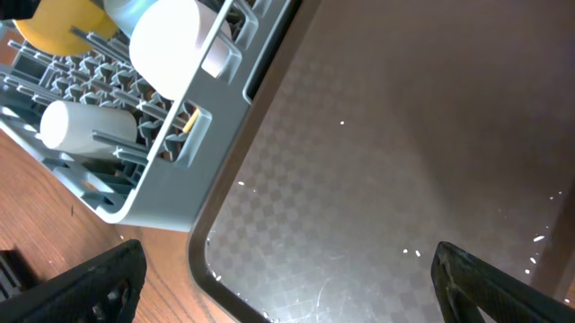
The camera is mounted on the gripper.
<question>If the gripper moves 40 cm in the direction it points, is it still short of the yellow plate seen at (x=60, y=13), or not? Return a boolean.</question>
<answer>False</answer>
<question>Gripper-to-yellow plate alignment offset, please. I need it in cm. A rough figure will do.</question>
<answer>Left: 29 cm; up: 9 cm.</answer>
